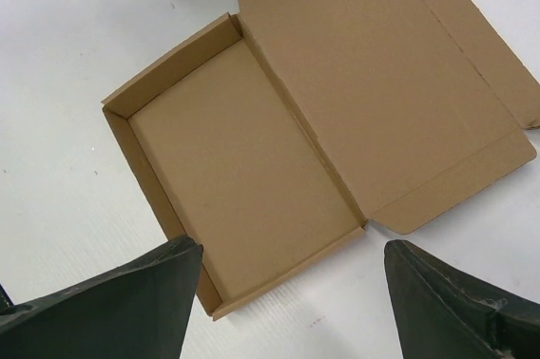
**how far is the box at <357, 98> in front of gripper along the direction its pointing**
Approx. 15.3 cm.

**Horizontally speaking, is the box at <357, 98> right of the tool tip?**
Yes.

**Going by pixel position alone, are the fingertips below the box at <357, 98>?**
Yes.

